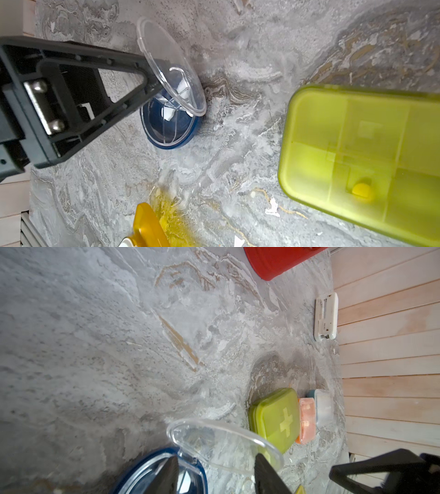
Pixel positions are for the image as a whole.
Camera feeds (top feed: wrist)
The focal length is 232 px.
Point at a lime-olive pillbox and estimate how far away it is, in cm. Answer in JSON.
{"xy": [388, 164], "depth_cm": 11.8}
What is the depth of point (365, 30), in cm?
14.1
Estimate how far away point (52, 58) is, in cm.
12.1
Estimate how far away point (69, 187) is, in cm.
39.3
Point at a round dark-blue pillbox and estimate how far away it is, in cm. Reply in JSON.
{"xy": [170, 125], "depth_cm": 22.1}
